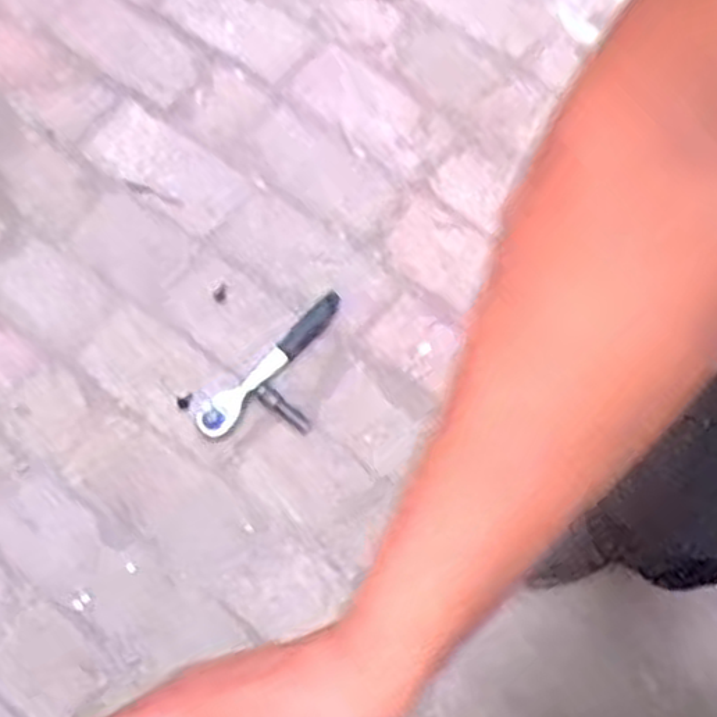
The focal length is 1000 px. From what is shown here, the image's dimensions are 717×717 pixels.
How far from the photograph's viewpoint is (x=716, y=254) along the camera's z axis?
351 mm

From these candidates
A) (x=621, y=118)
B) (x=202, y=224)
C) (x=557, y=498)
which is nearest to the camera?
(x=621, y=118)

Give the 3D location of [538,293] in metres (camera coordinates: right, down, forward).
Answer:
(0.066, -0.023, 0.368)

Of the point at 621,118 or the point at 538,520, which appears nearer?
the point at 621,118

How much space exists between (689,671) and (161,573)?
0.618 metres

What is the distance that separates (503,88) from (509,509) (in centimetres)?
123.8

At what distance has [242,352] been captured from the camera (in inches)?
49.94

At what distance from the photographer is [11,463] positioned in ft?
3.883

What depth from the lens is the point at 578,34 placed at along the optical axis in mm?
1622

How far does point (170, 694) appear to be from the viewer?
1.371 feet

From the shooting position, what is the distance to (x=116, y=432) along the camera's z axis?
1.204m

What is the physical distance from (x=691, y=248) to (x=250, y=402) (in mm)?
916

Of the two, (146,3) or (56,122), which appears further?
(146,3)

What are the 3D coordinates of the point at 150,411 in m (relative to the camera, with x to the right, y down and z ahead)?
(-0.253, 0.066, 1.218)

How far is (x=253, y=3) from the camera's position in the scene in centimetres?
153.4

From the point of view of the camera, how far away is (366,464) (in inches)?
48.69

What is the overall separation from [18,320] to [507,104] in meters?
0.768

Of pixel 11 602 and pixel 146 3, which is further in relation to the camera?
pixel 146 3

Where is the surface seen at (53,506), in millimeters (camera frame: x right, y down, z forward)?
(-357, 174, 1165)

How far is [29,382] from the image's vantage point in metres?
1.218

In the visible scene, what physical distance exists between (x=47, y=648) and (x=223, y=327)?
0.444 metres

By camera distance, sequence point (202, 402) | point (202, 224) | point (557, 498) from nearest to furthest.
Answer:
point (557, 498) < point (202, 402) < point (202, 224)

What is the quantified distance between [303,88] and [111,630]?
805 mm
